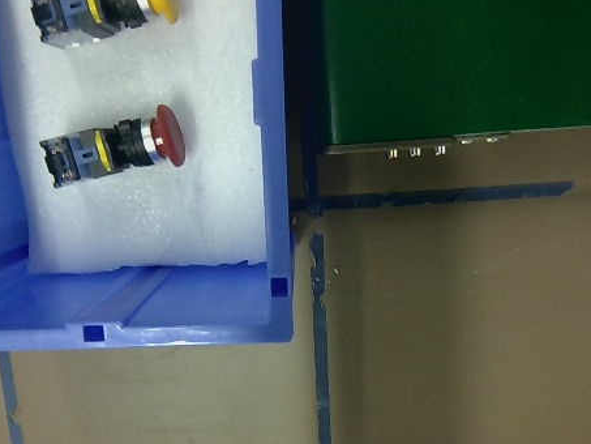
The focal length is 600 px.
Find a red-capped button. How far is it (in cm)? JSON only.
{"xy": [116, 152], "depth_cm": 36.4}
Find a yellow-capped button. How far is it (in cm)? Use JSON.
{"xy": [106, 1], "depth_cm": 34.7}
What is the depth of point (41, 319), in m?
0.328
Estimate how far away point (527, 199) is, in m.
0.432
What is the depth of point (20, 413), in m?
0.468
